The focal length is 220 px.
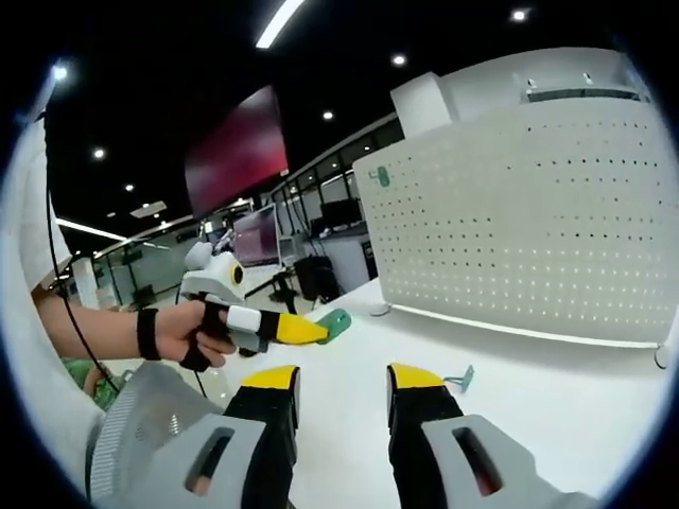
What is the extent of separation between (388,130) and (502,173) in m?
3.86

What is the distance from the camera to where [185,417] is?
178mm

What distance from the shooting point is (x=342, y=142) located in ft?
13.51

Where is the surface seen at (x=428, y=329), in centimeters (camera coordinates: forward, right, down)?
(41.9, 17.3, 13.7)

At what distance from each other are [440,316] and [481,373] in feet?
0.65

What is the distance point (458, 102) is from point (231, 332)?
10.239 ft

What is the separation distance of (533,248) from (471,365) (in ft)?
0.65

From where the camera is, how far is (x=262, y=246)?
0.83m

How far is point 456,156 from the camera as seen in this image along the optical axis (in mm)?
302

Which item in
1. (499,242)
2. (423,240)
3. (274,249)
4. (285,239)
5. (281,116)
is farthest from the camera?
(285,239)

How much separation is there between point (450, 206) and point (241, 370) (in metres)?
0.53

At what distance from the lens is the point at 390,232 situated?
0.48m

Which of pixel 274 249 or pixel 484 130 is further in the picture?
pixel 274 249

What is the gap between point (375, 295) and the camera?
26.02 inches

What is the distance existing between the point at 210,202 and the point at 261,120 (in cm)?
39.3

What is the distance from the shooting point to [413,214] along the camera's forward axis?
16.41 inches

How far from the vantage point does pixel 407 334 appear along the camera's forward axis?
1.386 ft

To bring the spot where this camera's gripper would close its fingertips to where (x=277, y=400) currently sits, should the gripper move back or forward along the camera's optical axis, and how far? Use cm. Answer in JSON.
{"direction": "back", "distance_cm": 5.6}

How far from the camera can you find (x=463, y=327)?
1.257 ft

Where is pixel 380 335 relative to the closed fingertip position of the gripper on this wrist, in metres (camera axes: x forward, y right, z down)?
(0.321, 0.067, 0.099)

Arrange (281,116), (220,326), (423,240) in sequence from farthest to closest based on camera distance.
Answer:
(281,116), (423,240), (220,326)

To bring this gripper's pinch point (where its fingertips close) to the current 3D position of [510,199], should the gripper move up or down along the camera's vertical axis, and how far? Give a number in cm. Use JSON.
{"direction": "up", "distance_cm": 14.8}

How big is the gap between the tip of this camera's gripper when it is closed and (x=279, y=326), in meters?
0.10

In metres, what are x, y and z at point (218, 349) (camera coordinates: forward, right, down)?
(0.207, -0.138, 0.097)

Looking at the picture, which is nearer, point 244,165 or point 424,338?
point 424,338

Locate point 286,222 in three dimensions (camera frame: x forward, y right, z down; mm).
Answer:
(5497, -1415, -1008)

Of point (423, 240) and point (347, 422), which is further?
point (423, 240)
